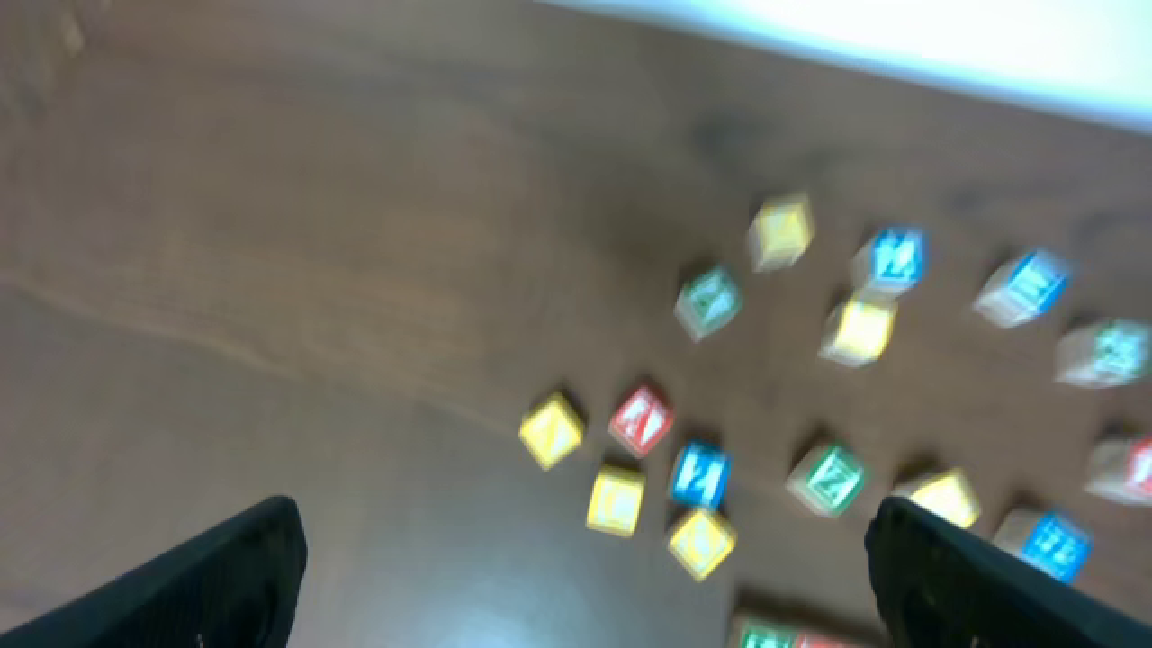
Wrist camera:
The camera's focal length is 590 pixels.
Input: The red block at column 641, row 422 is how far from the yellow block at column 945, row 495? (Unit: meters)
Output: ~0.191 meters
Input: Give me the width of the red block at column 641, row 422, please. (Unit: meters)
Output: The red block at column 641, row 422: about 0.035 meters.
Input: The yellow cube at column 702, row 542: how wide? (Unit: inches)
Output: Somewhere near 1.4 inches.
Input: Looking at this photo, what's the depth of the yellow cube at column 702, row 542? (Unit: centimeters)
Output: The yellow cube at column 702, row 542 sits about 35.3 centimeters away.
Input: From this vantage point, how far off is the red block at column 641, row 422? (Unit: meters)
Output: 0.370 meters from the camera.
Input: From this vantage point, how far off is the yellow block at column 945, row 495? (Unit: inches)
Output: Approximately 14.0 inches.
